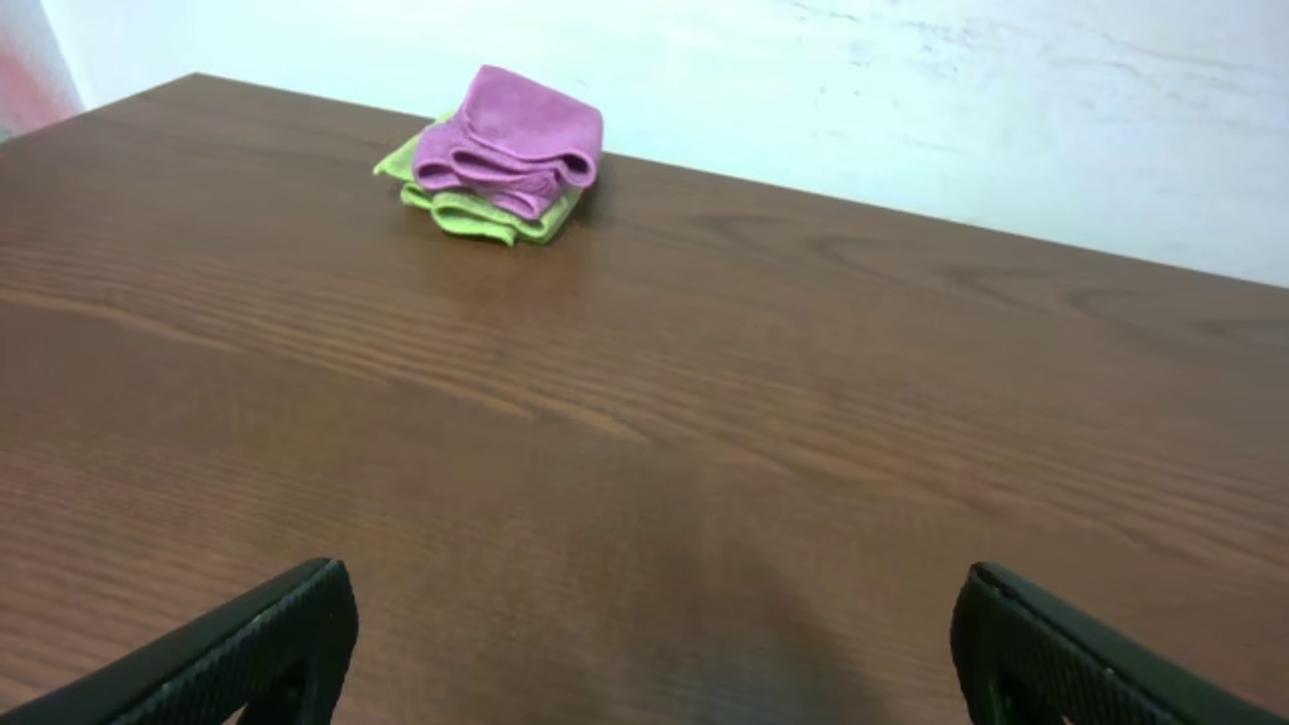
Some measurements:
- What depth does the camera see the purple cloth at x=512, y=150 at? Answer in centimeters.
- I'd say 42.9 centimeters.
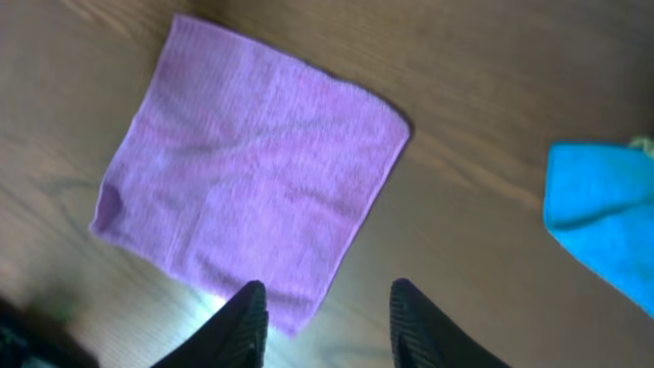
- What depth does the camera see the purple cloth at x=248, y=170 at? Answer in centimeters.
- I'd say 37.2 centimeters.
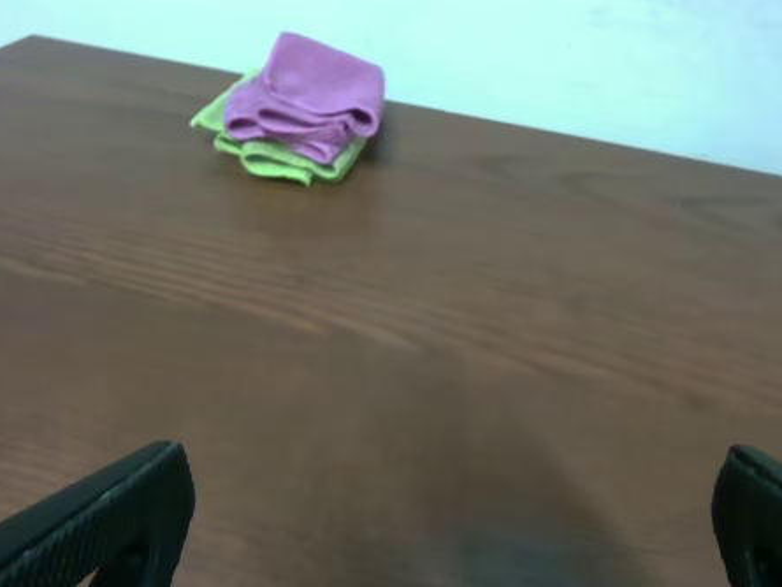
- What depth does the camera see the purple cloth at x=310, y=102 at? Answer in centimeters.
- I'd say 45.0 centimeters.
